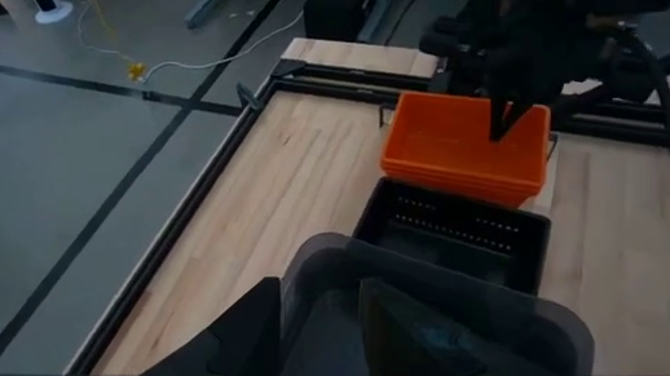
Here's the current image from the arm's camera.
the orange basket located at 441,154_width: 0.156 metres
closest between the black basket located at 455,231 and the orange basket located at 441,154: the black basket
